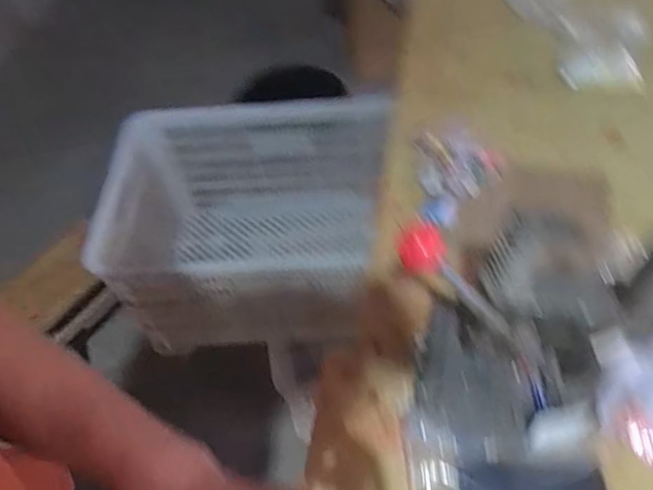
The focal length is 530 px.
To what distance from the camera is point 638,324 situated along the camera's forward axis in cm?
47.6

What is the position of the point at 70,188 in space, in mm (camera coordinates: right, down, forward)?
(-1057, -233, 2271)

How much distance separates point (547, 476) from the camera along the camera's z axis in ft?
1.858

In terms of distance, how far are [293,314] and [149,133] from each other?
50.1 centimetres

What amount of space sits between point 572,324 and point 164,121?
3.112 ft

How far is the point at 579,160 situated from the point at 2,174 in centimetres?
207.9

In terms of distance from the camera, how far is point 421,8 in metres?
1.448

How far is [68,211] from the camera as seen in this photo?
7.410 feet

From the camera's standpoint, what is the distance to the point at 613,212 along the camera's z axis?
2.688ft

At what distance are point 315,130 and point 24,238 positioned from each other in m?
1.489

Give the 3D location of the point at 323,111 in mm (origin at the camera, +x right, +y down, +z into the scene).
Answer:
(-5, -296, 1169)

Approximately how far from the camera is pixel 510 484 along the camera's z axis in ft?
1.856

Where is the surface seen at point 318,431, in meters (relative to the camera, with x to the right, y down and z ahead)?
(-0.009, 0.222, 0.632)

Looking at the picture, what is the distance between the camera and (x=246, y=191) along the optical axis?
4.302 ft

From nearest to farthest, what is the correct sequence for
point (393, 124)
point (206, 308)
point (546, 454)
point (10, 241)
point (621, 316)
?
1. point (621, 316)
2. point (546, 454)
3. point (206, 308)
4. point (393, 124)
5. point (10, 241)

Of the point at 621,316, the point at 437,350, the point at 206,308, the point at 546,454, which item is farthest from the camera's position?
the point at 206,308

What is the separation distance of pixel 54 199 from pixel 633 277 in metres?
2.260

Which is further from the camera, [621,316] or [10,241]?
[10,241]

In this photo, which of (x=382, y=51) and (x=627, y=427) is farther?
(x=382, y=51)

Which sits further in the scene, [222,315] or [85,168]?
[85,168]

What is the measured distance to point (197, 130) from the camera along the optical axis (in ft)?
3.873

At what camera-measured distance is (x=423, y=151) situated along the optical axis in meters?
0.890

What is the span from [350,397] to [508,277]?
27.2 centimetres
